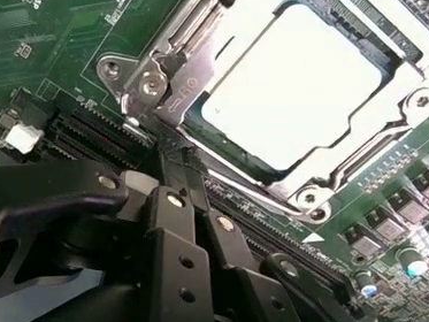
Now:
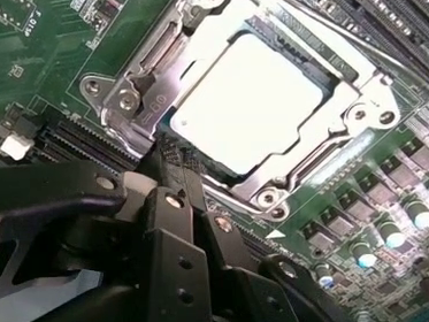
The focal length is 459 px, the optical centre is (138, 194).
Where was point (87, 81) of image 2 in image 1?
[106, 62]
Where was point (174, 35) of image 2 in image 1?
[210, 6]
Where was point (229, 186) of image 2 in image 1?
[265, 184]
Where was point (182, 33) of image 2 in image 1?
[219, 4]
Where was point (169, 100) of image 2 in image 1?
[201, 84]
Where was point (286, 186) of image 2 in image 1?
[330, 185]
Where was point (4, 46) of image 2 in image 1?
[9, 21]
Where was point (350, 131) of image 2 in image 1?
[409, 121]
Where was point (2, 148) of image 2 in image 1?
[7, 140]
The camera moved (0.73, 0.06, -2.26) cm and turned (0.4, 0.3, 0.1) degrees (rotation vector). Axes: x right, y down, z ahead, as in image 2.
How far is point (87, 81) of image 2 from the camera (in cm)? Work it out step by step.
Same point in image 1: (106, 62)
Lens distortion: small
With the camera's turn undone = (106, 62) rotated by (-0.4, -0.3, -0.1) degrees = (103, 65)
Parallax in x = 103 - 87 = 16 px
Pixels from centre = 103 - 138 = -35 px
Depth = (focal length * move right - pixels from centre * move ahead) / parallax = (459 * 0.73 - (-35) * (-2.26)) / 16 = (335.07 - 79.1) / 16 = 255.97 / 16 = 16.0 cm
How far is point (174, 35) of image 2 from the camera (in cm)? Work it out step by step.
Same point in image 1: (210, 6)
Lens distortion: small
With the camera's turn undone = (210, 6) rotated by (-0.4, -0.3, -0.1) degrees = (207, 10)
Parallax in x = 207 - 174 = 33 px
Pixels from centre = 207 - 138 = 69 px
Depth = (focal length * move right - pixels from centre * move ahead) / parallax = (459 * 0.73 - 69 * (-2.26)) / 33 = (335.07 - (-155.94)) / 33 = 491.01 / 33 = 14.9 cm
